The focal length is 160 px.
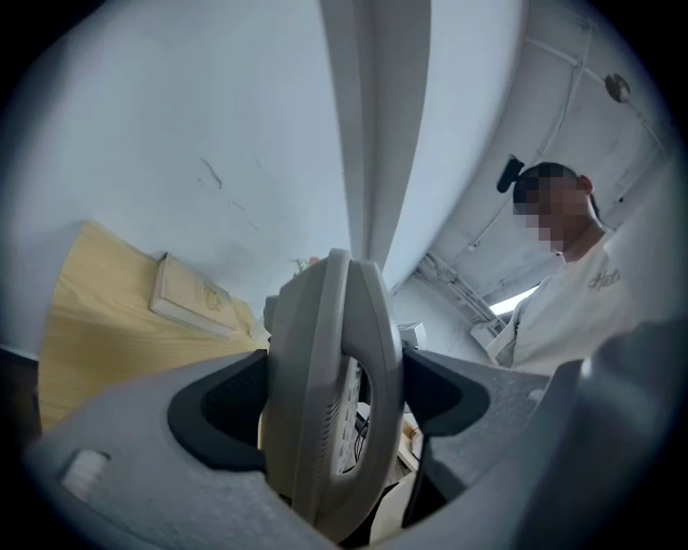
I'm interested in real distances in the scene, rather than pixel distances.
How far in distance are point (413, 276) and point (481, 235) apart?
1.918 meters

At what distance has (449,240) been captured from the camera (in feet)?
7.692

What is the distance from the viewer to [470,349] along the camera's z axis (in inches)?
115.46

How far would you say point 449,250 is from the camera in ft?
8.132

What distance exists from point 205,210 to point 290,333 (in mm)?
408

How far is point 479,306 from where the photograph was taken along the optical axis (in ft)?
8.785

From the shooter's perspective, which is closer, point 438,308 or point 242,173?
point 242,173

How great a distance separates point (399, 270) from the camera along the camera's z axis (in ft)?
5.712

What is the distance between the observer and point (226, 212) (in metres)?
0.340

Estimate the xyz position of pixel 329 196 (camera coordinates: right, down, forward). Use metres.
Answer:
(-0.051, -0.279, 0.551)

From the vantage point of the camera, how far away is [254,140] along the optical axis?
10.59 inches

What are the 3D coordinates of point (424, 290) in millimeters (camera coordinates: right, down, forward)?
(1809, 393, 3421)

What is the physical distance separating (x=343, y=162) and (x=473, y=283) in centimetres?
318.5

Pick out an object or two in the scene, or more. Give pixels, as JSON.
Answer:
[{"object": "handset", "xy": [331, 397]}]

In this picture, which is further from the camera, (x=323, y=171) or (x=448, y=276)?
(x=448, y=276)

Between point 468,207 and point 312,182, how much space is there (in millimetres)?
2269

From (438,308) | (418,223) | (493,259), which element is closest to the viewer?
(418,223)

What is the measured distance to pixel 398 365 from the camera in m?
0.067
